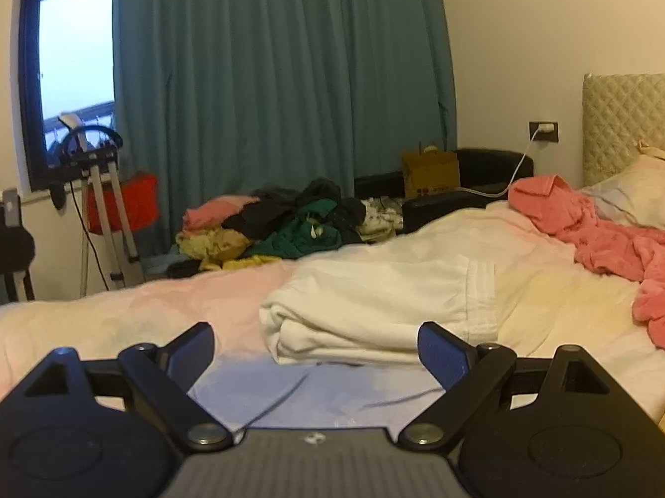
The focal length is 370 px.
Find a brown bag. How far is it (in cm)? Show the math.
Pixel: (430, 175)
Edge pixels: (402, 175), (459, 166)
Size in pixels = √((459 − 402)² + (175 − 166)²) = 58 px
True size ≈ 27.7 cm
Distance from the camera = focal length × true size / size in pixels = 370 × 27.7 / 58 = 176.7 cm
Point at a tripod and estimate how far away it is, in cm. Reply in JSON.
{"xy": [104, 209], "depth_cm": 114.6}
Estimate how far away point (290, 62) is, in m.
1.720
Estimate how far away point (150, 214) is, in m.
1.361
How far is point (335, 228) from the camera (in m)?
1.433
